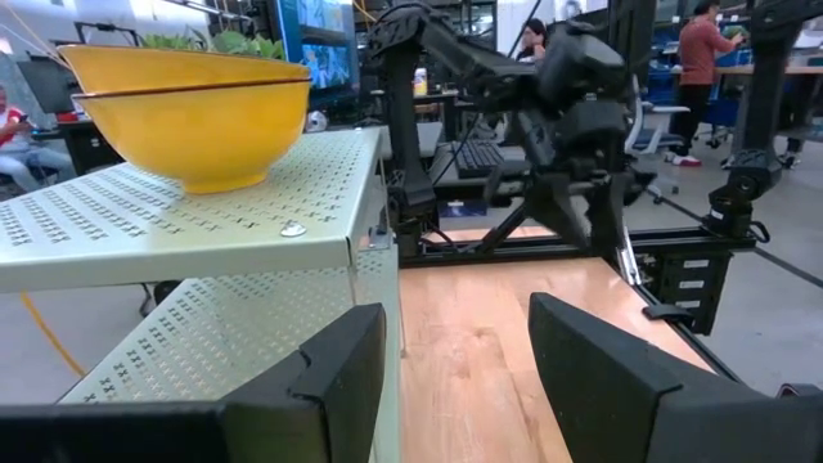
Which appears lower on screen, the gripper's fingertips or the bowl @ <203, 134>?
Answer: the gripper's fingertips
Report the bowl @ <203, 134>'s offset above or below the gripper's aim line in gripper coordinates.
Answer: up by 33 mm
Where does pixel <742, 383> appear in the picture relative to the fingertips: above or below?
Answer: below
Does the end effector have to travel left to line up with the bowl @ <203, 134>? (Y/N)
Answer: Y
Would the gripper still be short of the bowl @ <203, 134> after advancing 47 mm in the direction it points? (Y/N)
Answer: Y
